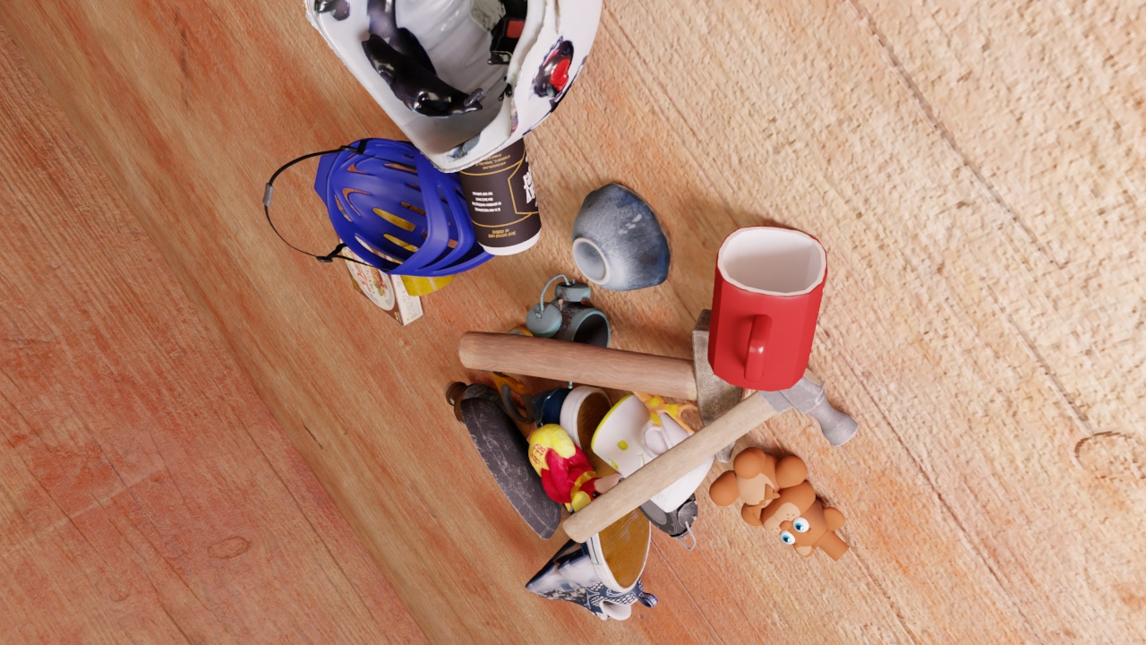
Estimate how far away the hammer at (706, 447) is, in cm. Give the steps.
Edge pixels: (562, 529), (855, 421)
True size across the view ≈ 29.0 cm
Size in the image = √((855 - 562)² + (529 - 421)²) = 312 px
Focal length ≈ 820 px
Distance from the camera = focal length × true size / size in the image = 820 × 29.0 / 312 = 76.2 cm
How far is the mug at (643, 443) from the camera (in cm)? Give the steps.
Edge pixels: (607, 412), (697, 488)
True size across the view ≈ 12.5 cm
Size in the image = √((697 - 607)² + (488 - 412)²) = 118 px
Distance from the camera = focal length × true size / size in the image = 820 × 12.5 / 118 = 86.9 cm
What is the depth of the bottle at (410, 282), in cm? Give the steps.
Edge pixels: (373, 209), (435, 292)
True size across the view ≈ 13.3 cm
Size in the image = √((435 - 373)² + (292 - 209)²) = 104 px
Distance from the camera = focal length × true size / size in the image = 820 × 13.3 / 104 = 104.9 cm
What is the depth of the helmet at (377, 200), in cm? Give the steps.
Edge pixels: (263, 194), (470, 214)
True size across the view ≈ 22.8 cm
Size in the image = √((470 - 263)² + (214 - 194)²) = 208 px
Distance from the camera = focal length × true size / size in the image = 820 × 22.8 / 208 = 89.9 cm
